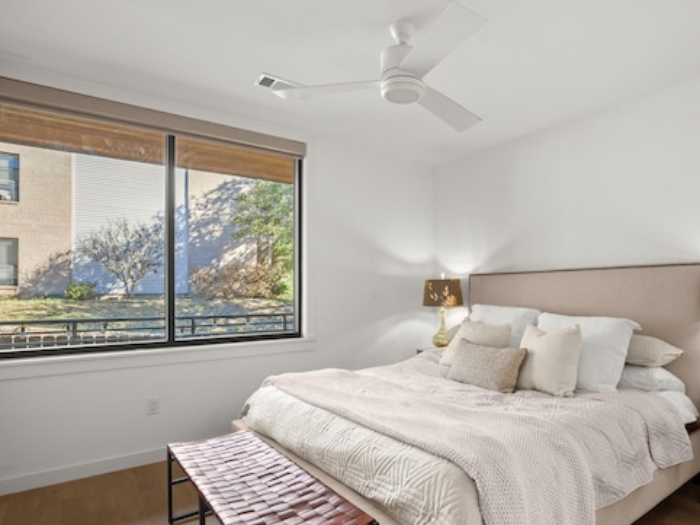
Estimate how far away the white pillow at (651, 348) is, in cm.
280.3
